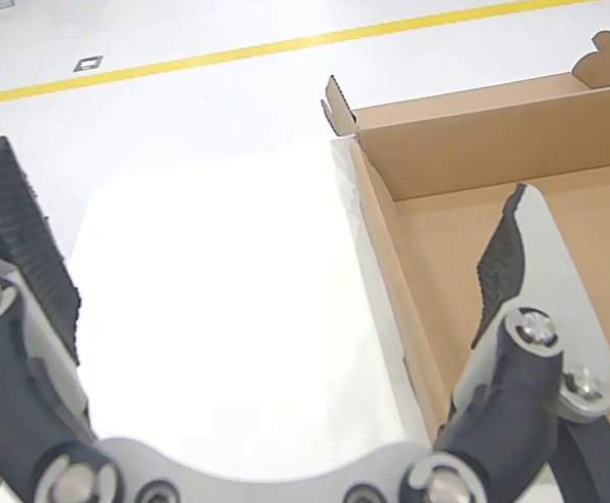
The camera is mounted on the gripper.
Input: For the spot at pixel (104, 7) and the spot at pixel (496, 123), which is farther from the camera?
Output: My answer is the spot at pixel (104, 7).
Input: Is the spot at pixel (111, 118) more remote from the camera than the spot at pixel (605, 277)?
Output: yes
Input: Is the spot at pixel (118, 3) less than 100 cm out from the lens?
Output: no
